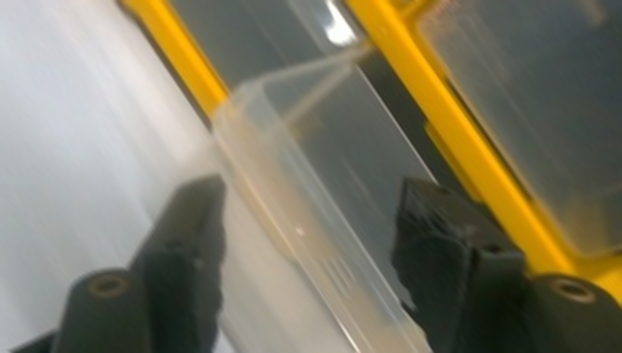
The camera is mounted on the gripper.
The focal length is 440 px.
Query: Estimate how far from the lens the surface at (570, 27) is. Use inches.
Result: 6.2 inches
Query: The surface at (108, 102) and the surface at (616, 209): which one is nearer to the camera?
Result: The surface at (616, 209)
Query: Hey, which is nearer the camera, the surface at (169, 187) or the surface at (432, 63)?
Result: The surface at (432, 63)
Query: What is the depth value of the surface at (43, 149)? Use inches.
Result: 7.1 inches
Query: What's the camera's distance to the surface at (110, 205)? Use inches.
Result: 7.5 inches
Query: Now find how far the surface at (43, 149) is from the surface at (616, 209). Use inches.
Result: 8.9 inches
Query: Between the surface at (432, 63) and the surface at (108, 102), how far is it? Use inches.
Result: 6.0 inches
